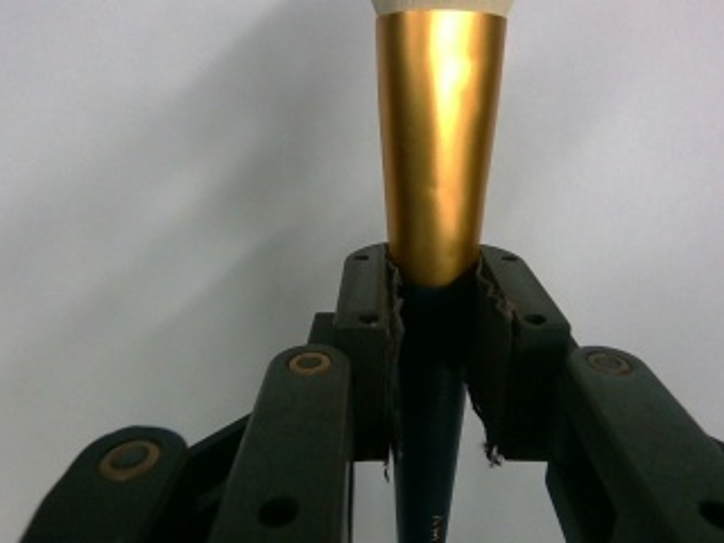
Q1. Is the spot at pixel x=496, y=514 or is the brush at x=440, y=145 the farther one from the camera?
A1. spot at pixel x=496, y=514

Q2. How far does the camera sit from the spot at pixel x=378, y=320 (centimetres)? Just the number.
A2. 7.1

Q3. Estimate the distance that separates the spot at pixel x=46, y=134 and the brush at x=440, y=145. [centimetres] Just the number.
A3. 15.0

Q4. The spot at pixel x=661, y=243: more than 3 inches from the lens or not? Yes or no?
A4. yes

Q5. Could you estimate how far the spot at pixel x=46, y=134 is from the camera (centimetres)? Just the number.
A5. 16.6

